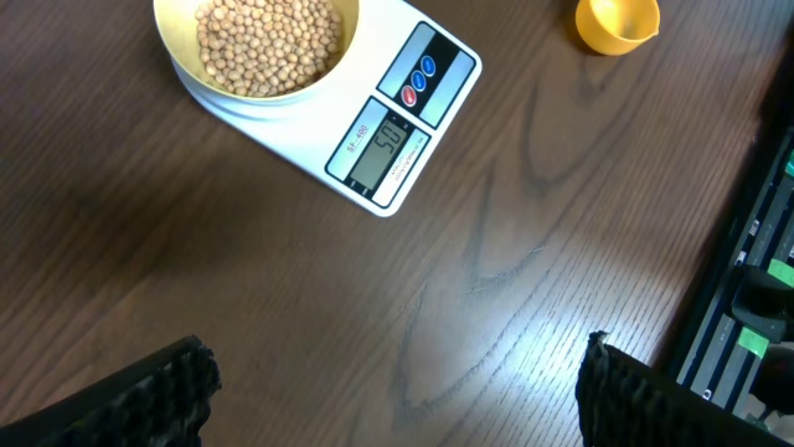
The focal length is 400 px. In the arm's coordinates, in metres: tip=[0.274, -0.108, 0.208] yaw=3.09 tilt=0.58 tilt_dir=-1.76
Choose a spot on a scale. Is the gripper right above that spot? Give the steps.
Scale: pixel (356, 130)
Where the gripper would land: (373, 301)
Offset right in the image ≈ -0.014 m
Offset up in the image ≈ 0.125 m
Image right, in the arm's axes = (cos(yaw), sin(yaw)) = (cos(3.09), sin(3.09)) = (-0.999, 0.052)
Image up, in the arm's axes = (-sin(yaw), cos(yaw)) = (-0.052, -0.999)
Move = offset right × image right + offset up × image up = -0.014 × (-0.999, 0.052) + 0.125 × (-0.052, -0.999) = (0.007, -0.126) m
Target = tip + move = (0.274, -0.108) + (0.007, -0.126) = (0.281, -0.234) m
Distance to move = √(0.007² + (-0.126)²) = 0.126 m
Lined up (within 0.02 m)? 0.126 ≥ 0.02, so no
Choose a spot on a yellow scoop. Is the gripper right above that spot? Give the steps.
Yellow scoop: pixel (615, 22)
Where the gripper would land: (373, 301)
Offset right in the image ≈ 0.200 m
Offset up in the image ≈ 0.232 m
Image right, in the arm's axes = (cos(yaw), sin(yaw)) = (cos(3.09), sin(3.09)) = (-0.999, 0.052)
Image up, in the arm's axes = (-sin(yaw), cos(yaw)) = (-0.052, -0.999)
Move = offset right × image right + offset up × image up = 0.200 × (-0.999, 0.052) + 0.232 × (-0.052, -0.999) = (-0.212, -0.221) m
Target = tip + move = (0.274, -0.108) + (-0.212, -0.221) = (0.062, -0.329) m
Distance to move = √((-0.212)² + (-0.221)²) = 0.306 m
Lined up (within 0.02 m)? 0.306 ≥ 0.02, so no
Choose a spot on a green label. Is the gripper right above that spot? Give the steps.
Green label: pixel (753, 342)
Where the gripper would land: (373, 301)
Offset right in the image ≈ 0.304 m
Offset up in the image ≈ -0.031 m
Image right, in the arm's axes = (cos(yaw), sin(yaw)) = (cos(3.09), sin(3.09)) = (-0.999, 0.052)
Image up, in the arm's axes = (-sin(yaw), cos(yaw)) = (-0.052, -0.999)
Move = offset right × image right + offset up × image up = 0.304 × (-0.999, 0.052) + (-0.031) × (-0.052, -0.999) = (-0.302, 0.047) m
Target = tip + move = (0.274, -0.108) + (-0.302, 0.047) = (-0.028, -0.061) m
Distance to move = √((-0.302)² + 0.047²) = 0.306 m
Lined up (within 0.02 m)? 0.306 ≥ 0.02, so no
